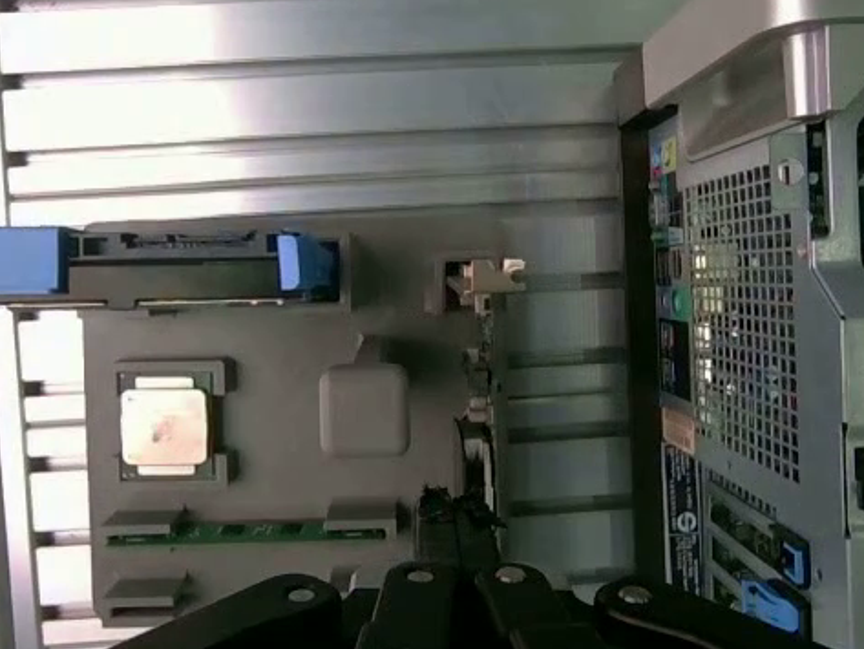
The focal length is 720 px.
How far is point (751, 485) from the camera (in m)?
0.277
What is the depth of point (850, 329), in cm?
21.4
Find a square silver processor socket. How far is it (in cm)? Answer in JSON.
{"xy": [161, 417], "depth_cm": 35.5}
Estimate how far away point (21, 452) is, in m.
0.375
